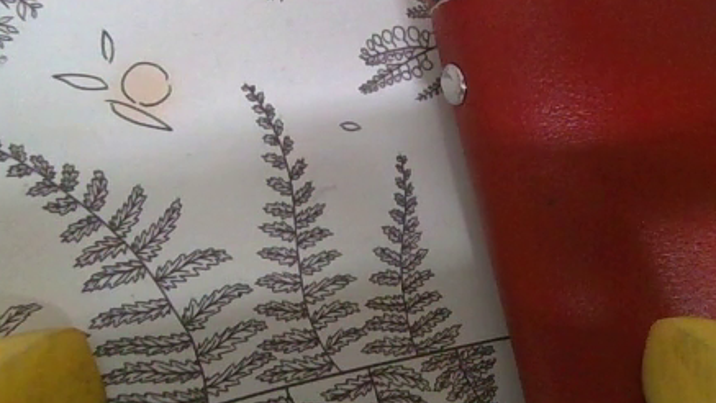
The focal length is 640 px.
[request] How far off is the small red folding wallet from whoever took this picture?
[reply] 4 inches.
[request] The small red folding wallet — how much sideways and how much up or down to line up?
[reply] Right: 2 inches, up: 1 inch.
